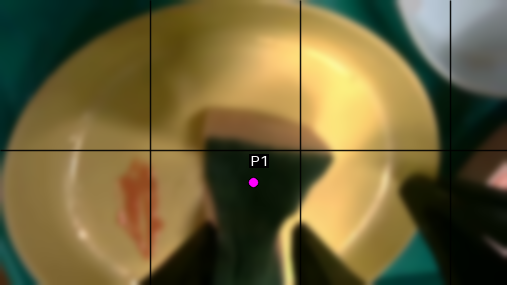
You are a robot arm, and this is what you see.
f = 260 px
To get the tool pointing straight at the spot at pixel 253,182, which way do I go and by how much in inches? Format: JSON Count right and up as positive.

{"right_in": 0.0, "up_in": 0.7}

